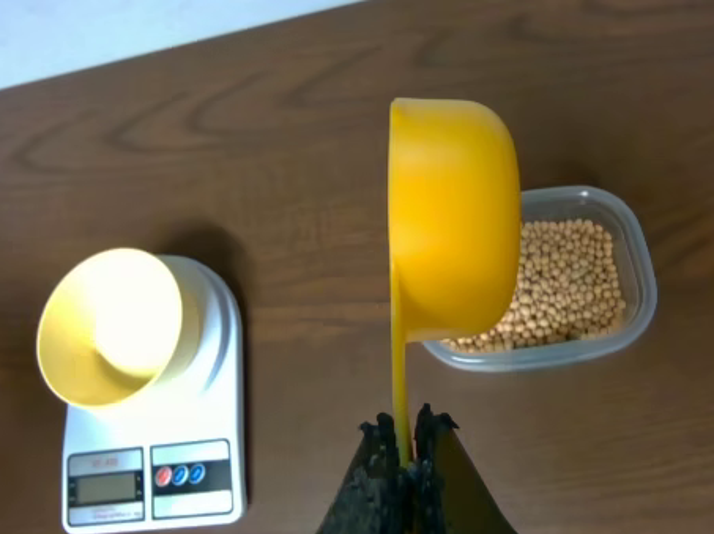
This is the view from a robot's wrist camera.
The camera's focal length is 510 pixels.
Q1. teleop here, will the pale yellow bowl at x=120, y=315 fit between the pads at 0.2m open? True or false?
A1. True

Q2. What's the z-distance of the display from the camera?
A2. From the viewpoint of this photo, the display is 0.402m away.

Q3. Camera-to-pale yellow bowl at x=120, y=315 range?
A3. The depth of the pale yellow bowl at x=120, y=315 is 0.416m.

